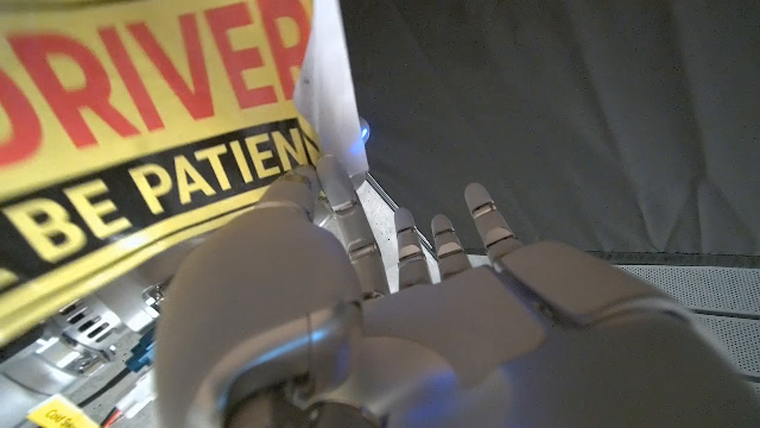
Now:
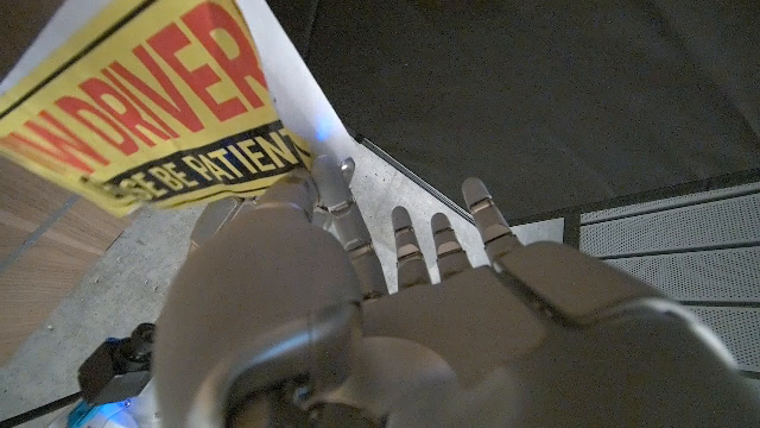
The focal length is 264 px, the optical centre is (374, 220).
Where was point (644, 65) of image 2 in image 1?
[597, 150]
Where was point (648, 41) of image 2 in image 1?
[605, 132]
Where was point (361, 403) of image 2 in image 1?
moved
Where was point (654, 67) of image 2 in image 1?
[604, 154]
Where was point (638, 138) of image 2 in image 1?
[579, 206]
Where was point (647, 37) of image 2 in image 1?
[605, 129]
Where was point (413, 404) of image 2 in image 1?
moved
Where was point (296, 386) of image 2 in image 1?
on the gripper
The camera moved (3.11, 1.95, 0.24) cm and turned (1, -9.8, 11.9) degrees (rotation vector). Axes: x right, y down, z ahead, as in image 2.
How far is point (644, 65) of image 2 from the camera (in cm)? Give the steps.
Same point in image 1: (597, 150)
Lens distortion: small, but non-square pixels can throw off triangulation
Estimated depth: about 38.7 cm
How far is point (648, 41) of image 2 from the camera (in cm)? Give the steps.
Same point in image 1: (605, 132)
Lens distortion: small, but non-square pixels can throw off triangulation
Estimated depth: about 36.4 cm
